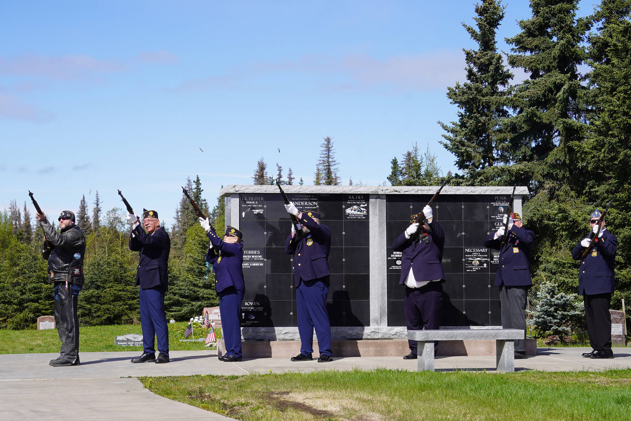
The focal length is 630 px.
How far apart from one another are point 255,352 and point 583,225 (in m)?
11.1

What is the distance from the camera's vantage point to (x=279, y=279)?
10.4 metres

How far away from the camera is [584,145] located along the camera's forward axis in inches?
686

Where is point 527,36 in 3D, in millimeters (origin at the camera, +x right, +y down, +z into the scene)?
(8757, -7181, 26094)

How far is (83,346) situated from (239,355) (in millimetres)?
6338

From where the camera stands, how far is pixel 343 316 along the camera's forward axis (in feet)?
34.2

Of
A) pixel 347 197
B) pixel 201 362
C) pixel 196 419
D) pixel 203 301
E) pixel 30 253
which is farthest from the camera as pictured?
pixel 30 253

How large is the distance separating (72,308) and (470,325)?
6.29m

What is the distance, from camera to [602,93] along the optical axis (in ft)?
66.0

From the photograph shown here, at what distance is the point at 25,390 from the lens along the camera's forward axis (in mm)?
6398

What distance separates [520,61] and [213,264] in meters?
20.1

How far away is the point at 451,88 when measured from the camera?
96.4ft

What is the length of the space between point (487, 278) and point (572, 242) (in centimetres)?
921

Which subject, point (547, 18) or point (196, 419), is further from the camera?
point (547, 18)

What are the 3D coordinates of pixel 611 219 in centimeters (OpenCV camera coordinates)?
(764, 22, 1628)

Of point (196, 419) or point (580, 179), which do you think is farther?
point (580, 179)

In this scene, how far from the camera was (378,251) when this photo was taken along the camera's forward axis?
1060 centimetres

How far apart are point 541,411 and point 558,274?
13.9m

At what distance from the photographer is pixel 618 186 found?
60.1ft

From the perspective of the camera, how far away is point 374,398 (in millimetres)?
5824

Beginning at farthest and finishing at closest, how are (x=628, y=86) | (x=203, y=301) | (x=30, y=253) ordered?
(x=30, y=253)
(x=203, y=301)
(x=628, y=86)

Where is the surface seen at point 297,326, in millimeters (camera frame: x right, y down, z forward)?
(-281, 1833, 10000)
